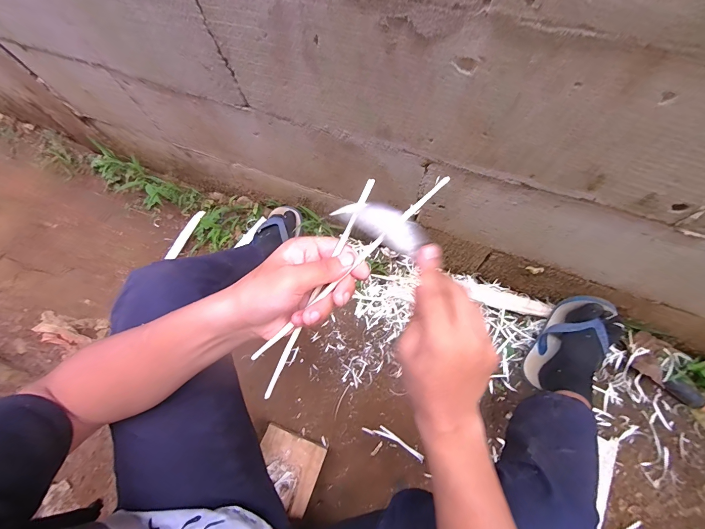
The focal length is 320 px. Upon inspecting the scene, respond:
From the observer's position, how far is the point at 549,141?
350 mm

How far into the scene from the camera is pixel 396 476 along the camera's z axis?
0.635 m

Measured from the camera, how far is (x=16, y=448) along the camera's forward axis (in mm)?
262

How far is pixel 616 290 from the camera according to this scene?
57.5 centimetres

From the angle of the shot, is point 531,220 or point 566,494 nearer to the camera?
point 566,494

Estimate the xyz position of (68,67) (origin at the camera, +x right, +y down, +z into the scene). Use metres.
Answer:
(-0.582, -0.404, 0.661)

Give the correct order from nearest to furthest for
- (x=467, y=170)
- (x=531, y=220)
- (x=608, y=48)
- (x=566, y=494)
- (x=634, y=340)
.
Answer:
1. (x=608, y=48)
2. (x=566, y=494)
3. (x=467, y=170)
4. (x=531, y=220)
5. (x=634, y=340)

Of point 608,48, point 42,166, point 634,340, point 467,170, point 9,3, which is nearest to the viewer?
point 608,48

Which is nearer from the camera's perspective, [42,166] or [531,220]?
[531,220]

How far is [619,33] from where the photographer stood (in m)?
0.241

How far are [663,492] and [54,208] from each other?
1735mm

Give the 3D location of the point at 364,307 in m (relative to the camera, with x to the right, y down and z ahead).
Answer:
(0.030, 0.105, 0.784)

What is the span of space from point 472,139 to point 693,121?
0.618 ft

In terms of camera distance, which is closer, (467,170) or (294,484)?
(467,170)

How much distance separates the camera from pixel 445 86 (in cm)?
34.2

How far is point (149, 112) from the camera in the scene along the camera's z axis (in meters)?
0.700

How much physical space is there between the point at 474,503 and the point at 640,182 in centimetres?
36.8

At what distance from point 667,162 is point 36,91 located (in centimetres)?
124.9

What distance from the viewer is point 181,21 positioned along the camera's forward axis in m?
0.408

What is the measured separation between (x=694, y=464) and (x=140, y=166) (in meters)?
1.530

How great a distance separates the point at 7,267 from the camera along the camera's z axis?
37.58 inches

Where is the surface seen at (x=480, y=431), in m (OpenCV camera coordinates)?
(0.111, 0.144, 0.278)

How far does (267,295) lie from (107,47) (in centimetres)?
57.2
